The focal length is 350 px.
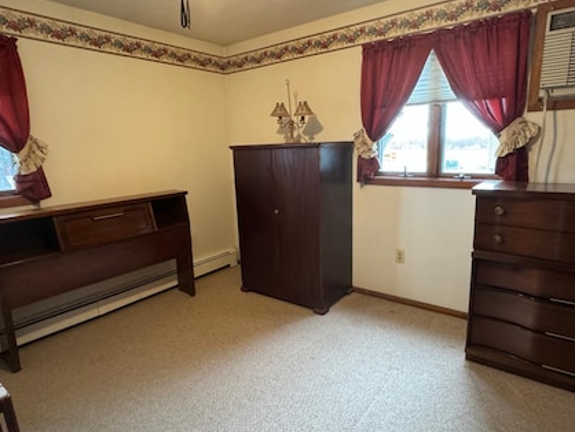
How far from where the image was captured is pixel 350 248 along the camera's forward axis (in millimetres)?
3067

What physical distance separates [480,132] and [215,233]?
8.66ft

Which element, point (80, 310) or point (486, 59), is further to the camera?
point (80, 310)

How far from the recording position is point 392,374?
201 centimetres

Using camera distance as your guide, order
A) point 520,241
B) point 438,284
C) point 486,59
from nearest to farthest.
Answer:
1. point 520,241
2. point 486,59
3. point 438,284

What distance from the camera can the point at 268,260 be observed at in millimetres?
3012

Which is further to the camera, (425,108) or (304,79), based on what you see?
(304,79)

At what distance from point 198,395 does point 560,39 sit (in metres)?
2.83

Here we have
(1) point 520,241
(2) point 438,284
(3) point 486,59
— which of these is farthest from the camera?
(2) point 438,284

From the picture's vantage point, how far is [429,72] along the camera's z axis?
2486mm

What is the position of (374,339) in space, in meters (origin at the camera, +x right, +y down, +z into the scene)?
(0.59, 0.83, 2.37)

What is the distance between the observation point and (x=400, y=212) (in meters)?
2.76

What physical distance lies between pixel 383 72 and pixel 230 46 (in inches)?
68.7

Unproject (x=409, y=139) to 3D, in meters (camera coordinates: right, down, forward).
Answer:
(0.94, -0.59, 2.71)

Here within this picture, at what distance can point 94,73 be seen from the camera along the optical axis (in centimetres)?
270

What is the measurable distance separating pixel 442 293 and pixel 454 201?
71 centimetres

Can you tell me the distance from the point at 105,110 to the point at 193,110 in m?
0.86

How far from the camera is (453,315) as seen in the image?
262cm

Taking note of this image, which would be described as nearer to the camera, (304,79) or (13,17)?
(13,17)

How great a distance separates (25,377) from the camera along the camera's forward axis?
7.00 ft

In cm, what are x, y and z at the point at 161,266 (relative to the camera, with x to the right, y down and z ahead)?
(-115, 46, 324)

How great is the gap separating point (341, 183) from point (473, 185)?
37.6 inches

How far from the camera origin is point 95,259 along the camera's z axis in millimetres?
2573
